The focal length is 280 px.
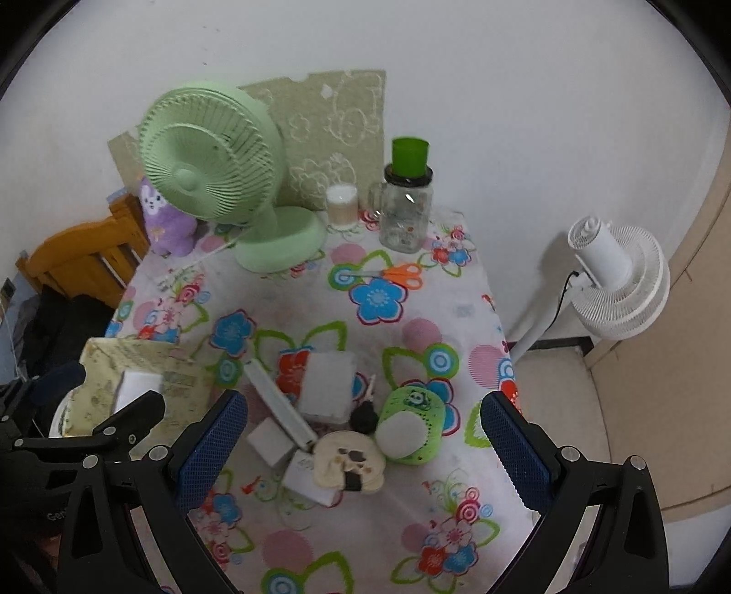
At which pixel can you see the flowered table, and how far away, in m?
(356,539), 0.227 m

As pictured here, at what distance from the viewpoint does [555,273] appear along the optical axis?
2.286ft

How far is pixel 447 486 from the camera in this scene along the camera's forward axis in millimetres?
258

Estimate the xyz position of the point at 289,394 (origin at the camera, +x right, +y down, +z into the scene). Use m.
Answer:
(-0.090, 0.100, 0.330)

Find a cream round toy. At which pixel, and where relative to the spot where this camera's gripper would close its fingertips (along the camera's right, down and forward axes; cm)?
(349,464), offset (-1.5, 11.6, 12.4)

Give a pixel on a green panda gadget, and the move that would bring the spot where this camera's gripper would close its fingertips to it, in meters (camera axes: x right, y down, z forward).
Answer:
[411, 425], offset (0.050, 0.083, 0.150)

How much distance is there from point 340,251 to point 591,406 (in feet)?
4.357

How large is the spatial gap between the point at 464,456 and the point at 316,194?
1.699 ft

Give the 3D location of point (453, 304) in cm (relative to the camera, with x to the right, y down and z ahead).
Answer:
(13.4, -1.3, 40.1)

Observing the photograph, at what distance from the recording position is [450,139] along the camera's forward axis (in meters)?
0.424

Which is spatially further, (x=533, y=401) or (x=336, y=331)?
(x=533, y=401)

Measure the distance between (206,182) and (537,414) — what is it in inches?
51.37

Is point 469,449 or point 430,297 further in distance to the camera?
point 430,297

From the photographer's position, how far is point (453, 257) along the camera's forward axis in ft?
1.502

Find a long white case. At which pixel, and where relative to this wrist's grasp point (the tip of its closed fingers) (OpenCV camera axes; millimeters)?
[278,405], offset (-91, 62, 151)

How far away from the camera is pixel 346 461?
25.6 centimetres

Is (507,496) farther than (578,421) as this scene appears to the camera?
No

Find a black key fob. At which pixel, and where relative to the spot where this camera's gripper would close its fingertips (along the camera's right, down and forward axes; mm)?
(362,418), offset (-1, 84, 177)

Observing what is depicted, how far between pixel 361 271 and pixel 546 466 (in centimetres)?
40.3

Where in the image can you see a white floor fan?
[617,274]

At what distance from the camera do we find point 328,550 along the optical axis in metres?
0.220

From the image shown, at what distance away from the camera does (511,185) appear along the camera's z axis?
1.615 ft

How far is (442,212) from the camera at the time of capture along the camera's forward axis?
0.533 meters
